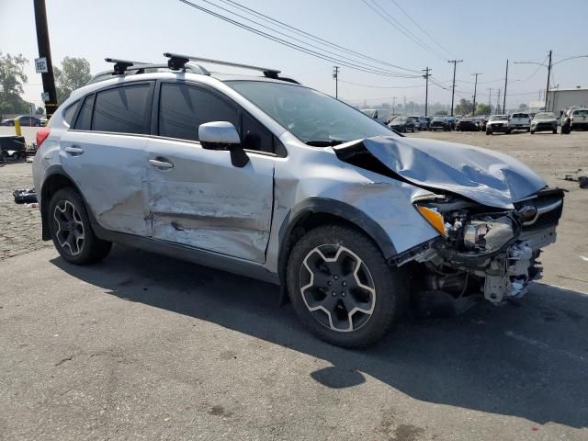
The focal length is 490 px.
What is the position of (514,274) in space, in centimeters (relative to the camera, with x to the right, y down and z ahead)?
(128, 31, 284)

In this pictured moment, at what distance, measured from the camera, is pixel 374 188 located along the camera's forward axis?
2955 mm

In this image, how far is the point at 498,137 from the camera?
32.6 metres

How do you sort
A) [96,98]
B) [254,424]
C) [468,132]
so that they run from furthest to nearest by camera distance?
1. [468,132]
2. [96,98]
3. [254,424]

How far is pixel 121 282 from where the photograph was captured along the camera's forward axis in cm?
457

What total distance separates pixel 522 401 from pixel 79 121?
4.48 meters

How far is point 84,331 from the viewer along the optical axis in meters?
3.54

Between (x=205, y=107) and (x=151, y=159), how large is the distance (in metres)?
0.63

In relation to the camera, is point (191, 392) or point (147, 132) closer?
point (191, 392)

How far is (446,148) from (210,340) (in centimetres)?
211

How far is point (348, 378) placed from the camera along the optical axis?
2.88m

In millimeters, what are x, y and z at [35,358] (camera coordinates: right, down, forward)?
(-1666, 891, 3145)

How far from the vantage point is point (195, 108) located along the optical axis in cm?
389

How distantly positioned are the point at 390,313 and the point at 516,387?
0.81m

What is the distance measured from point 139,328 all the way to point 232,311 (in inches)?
28.1

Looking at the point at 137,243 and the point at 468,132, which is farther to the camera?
the point at 468,132

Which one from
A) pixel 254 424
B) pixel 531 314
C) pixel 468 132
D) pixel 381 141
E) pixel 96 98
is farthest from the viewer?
pixel 468 132

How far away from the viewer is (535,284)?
4.45 m

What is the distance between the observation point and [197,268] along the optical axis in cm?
493

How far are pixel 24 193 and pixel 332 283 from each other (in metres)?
7.32

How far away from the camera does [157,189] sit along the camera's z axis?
13.1 ft

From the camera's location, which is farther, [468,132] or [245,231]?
[468,132]

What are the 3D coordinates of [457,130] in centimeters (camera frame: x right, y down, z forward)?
(1657, -910, 4959)
